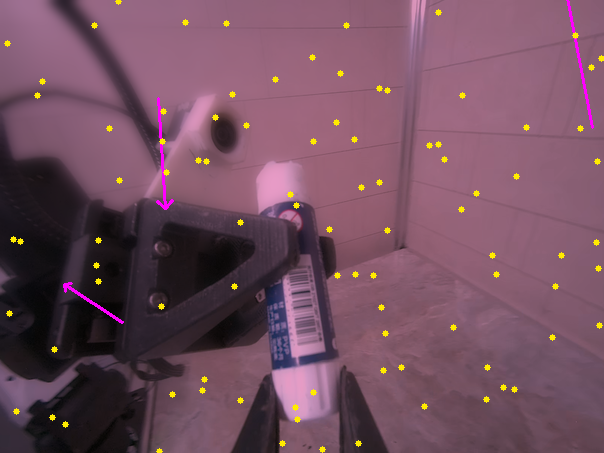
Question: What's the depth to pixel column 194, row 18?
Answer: 51.6 cm

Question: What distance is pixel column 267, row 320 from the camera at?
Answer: 12.9 cm

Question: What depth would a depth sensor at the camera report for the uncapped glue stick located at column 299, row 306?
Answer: 8.9 cm

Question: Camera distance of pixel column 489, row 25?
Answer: 51.7 cm

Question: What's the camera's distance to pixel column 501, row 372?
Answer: 40.5 cm

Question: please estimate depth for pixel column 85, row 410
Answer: 28.6 cm

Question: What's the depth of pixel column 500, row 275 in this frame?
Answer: 56.6 cm

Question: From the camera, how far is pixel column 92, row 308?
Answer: 11.1 cm

